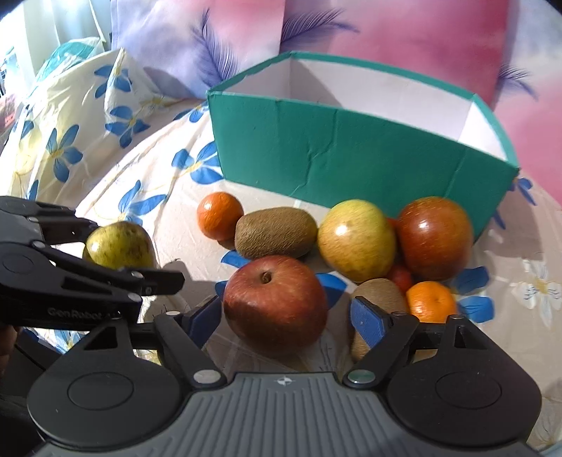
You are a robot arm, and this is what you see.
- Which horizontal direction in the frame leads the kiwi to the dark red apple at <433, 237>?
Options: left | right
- right
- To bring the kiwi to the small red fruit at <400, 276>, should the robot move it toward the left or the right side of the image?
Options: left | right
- right
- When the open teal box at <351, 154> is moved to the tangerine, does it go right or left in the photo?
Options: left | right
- left
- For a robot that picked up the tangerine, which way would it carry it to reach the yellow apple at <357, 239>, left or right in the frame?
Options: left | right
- right
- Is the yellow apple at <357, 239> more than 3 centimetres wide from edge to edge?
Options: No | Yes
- Yes
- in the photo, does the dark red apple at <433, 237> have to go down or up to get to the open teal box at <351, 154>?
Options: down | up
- up
